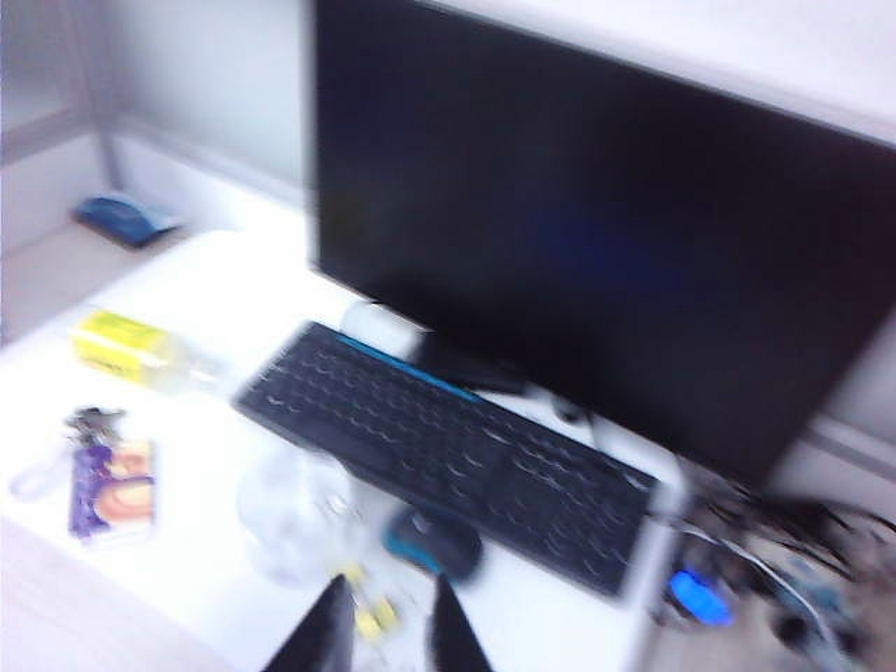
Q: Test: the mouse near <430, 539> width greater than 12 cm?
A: No
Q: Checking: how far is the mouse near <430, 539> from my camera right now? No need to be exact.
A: Around 57 cm
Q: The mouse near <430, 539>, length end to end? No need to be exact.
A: Around 9 cm
